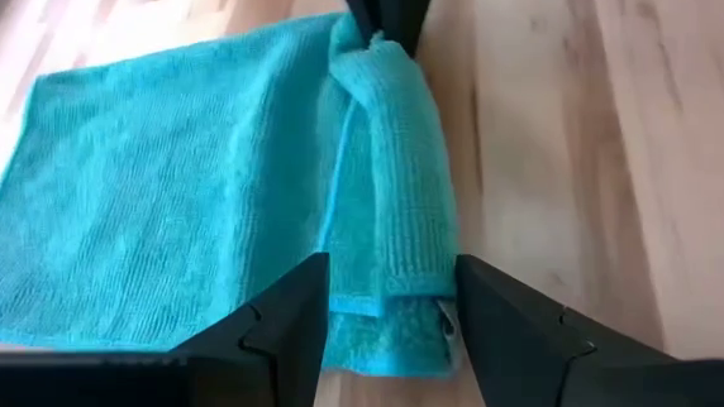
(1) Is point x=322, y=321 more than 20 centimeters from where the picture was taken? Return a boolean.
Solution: false
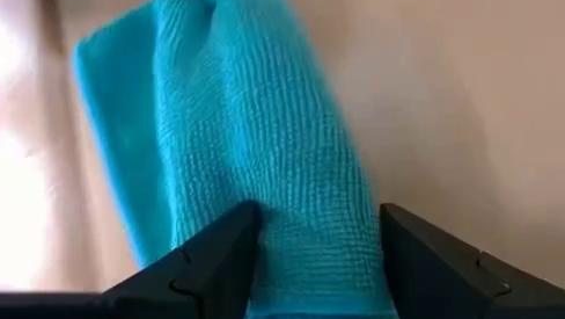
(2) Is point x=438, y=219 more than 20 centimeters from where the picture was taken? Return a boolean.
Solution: false
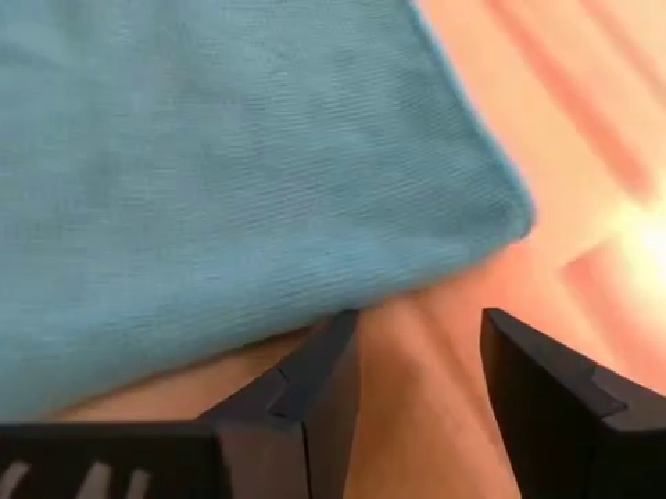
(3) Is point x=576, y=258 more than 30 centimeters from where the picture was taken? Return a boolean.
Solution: false
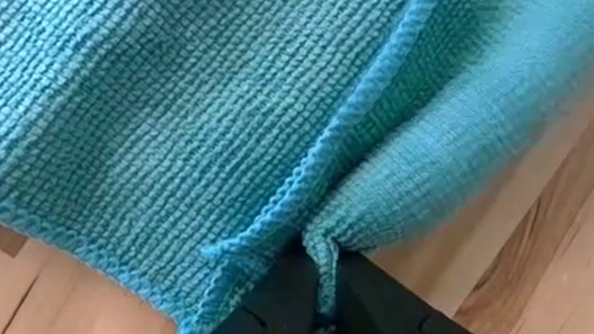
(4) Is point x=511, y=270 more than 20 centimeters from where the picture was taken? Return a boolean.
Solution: false
